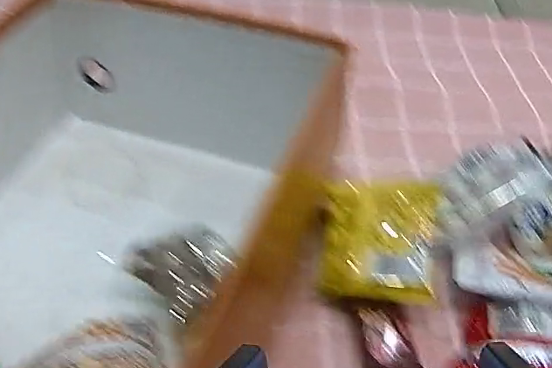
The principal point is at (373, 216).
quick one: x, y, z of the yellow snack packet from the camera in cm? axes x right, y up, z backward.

(0.5, -1.3, -37.0)

